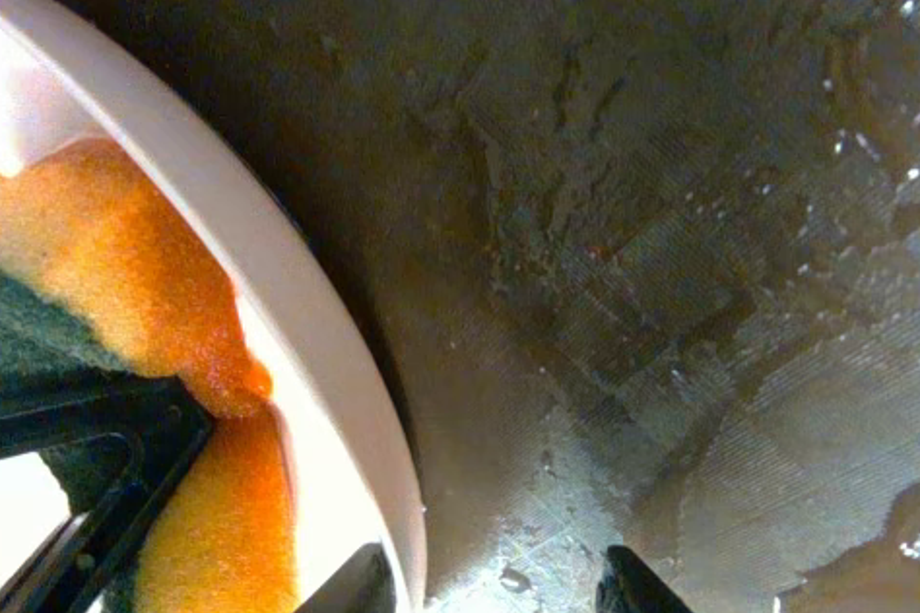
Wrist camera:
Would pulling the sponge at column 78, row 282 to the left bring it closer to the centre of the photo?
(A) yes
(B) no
(B) no
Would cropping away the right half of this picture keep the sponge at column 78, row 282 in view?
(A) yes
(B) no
(A) yes
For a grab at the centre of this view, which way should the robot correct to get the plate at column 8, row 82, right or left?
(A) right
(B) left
(B) left
